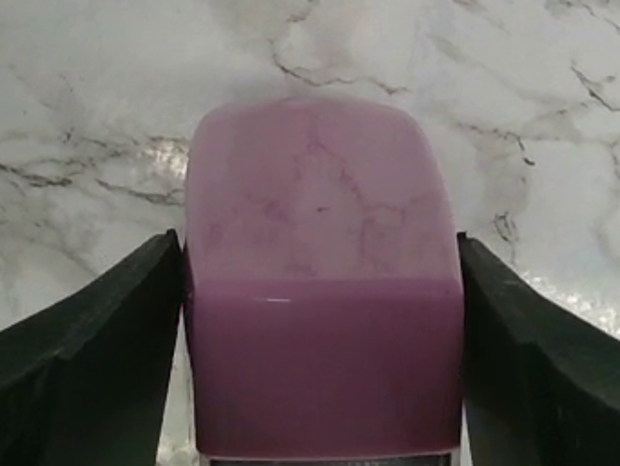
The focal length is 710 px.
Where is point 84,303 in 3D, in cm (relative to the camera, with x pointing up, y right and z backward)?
(-1.0, -3.3, -10.8)

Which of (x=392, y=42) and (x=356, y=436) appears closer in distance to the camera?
(x=356, y=436)

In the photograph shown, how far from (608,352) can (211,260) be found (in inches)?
2.47

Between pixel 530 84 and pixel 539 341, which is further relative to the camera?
pixel 530 84

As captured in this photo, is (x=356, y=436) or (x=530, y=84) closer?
(x=356, y=436)

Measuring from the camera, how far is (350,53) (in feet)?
0.95

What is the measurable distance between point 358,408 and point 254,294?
0.081 ft

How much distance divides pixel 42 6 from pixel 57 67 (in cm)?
2.6

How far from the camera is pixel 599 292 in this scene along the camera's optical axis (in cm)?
30.0

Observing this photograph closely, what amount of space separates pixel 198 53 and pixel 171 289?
178 millimetres

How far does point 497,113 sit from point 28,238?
199 millimetres

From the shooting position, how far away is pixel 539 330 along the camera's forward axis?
9.4cm

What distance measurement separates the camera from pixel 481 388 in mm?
114

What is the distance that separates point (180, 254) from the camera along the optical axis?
0.14 meters

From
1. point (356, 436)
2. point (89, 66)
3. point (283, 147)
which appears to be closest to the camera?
point (356, 436)

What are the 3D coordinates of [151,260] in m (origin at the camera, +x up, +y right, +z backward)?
(-0.005, -0.028, -0.130)

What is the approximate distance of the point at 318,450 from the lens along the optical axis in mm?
117

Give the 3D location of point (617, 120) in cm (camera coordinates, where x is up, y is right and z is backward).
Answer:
(4.8, 13.2, -29.3)

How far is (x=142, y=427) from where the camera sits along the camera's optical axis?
0.385 feet

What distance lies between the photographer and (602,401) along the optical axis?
2.60 inches

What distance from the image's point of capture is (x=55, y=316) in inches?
4.05

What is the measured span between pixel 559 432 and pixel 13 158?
266 millimetres

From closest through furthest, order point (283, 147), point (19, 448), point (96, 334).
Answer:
point (19, 448) → point (96, 334) → point (283, 147)
